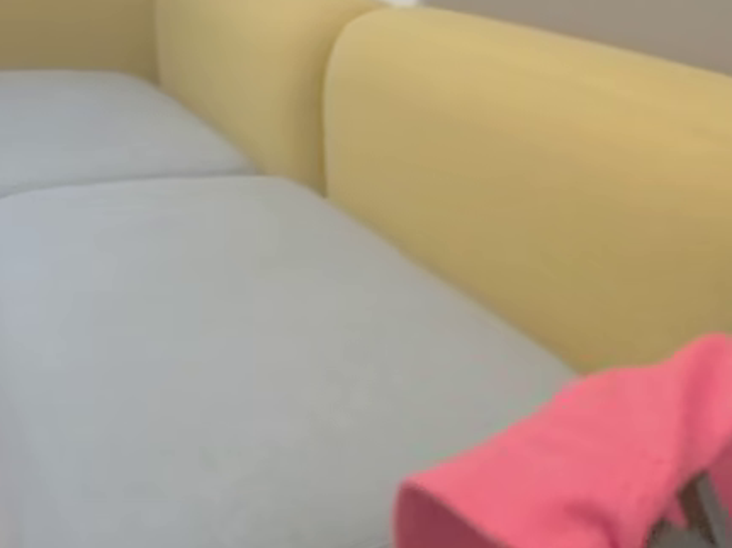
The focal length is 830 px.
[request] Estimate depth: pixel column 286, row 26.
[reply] From where the picture was taken, pixel column 286, row 26 is about 72.0 inches away.
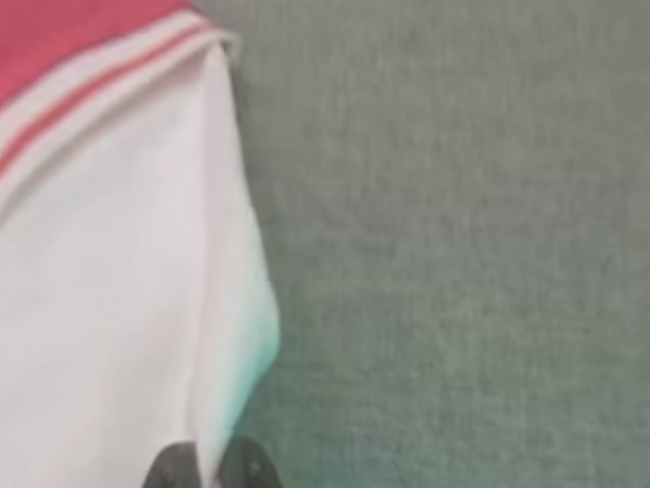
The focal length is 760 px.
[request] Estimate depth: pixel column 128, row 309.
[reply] From where the picture was taken, pixel column 128, row 309 is about 5.1 inches away.
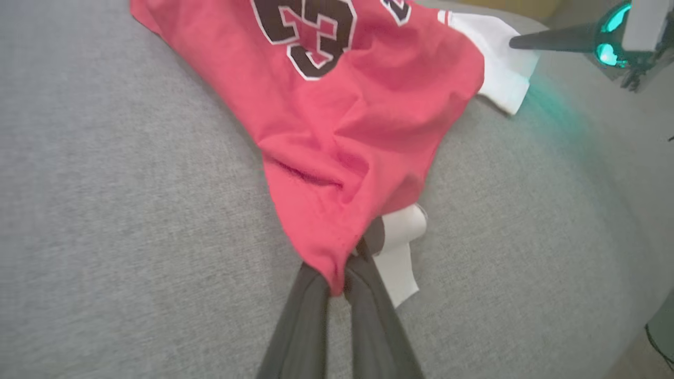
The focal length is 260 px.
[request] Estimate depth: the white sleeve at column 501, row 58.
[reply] From where the picture was taken, the white sleeve at column 501, row 58 is about 10.4 inches away.
